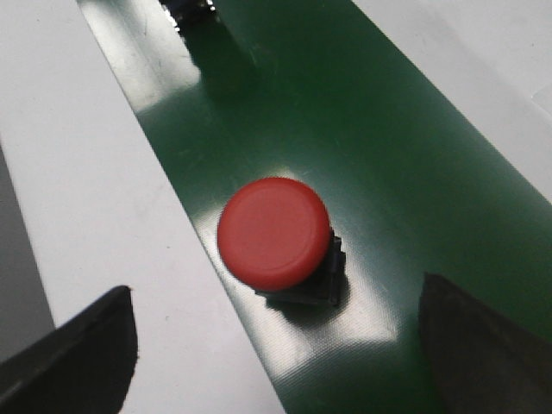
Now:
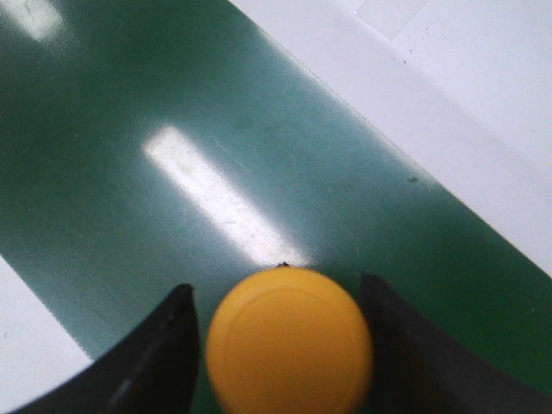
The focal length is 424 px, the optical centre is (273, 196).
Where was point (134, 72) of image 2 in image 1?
[327, 123]
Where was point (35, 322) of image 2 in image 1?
[191, 313]
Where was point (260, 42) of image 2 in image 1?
[443, 112]
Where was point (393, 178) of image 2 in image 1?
out of view
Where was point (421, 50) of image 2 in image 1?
out of view
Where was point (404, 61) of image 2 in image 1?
out of view
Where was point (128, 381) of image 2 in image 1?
on the gripper
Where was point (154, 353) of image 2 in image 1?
on the gripper
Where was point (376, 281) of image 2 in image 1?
on the gripper
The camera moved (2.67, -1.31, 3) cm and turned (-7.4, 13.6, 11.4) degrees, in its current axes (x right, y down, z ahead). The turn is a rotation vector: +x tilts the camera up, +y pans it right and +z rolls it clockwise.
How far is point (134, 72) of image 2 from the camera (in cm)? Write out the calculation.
Match in image 1: (327, 123)
Lens distortion: small
With the camera's turn undone = (327, 123) rotated by (7.4, -13.6, -11.4) degrees = (205, 65)
Shift in x = 205 - 134 = 71 px
Pixels from centre = 205 - 273 = -68 px
Depth = (focal length · move right - pixels from centre · move ahead) / shift = (424 · 2.67 - (-68) · 3) / 71 = (1132.08 - (-204)) / 71 = 1336.08 / 71 = 18.8 cm
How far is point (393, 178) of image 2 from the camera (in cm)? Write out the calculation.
Match in image 1: out of view, so can't triangulate
Depth ≈ 17.6 cm
